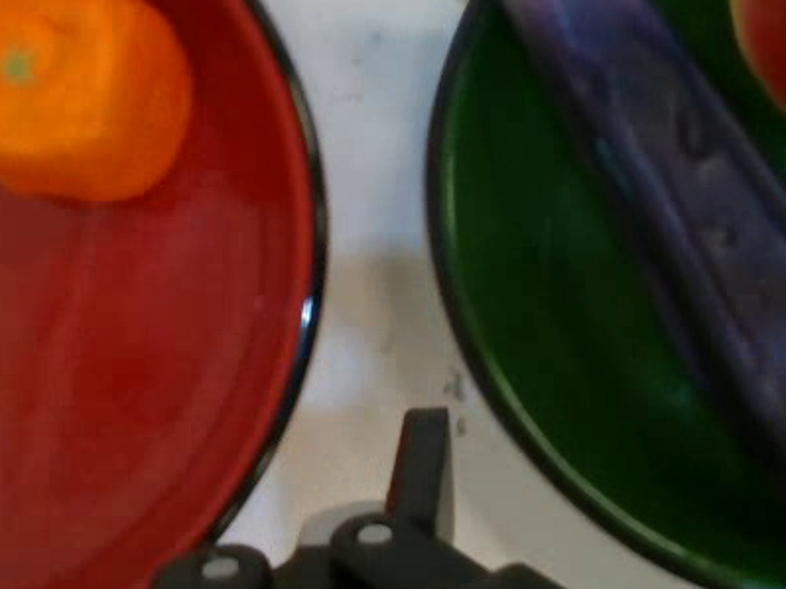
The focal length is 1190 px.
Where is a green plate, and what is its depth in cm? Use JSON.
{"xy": [530, 410], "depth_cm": 31.2}
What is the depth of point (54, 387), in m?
0.354
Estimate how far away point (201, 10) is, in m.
0.339
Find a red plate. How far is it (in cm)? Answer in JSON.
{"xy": [60, 410], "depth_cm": 35.3}
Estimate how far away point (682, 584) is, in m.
0.332
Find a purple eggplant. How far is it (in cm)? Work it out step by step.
Pixel: (708, 211)
Edge pixels: (611, 208), (737, 124)
Apparent size = √((737 − 611)² + (208 − 124)²) = 151 px
Actual size ≈ 3.9 cm
Depth = focal length × actual size ÷ apparent size = 1190 × 3.9 ÷ 151 = 30.7 cm
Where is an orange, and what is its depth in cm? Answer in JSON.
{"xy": [67, 81], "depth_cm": 31.3}
